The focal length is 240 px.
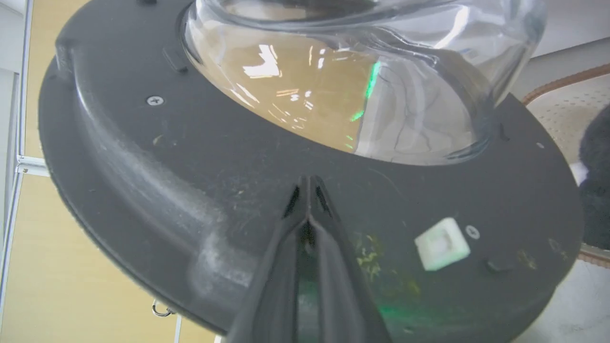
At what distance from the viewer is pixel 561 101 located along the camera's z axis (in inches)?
13.61

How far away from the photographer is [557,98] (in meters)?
0.345
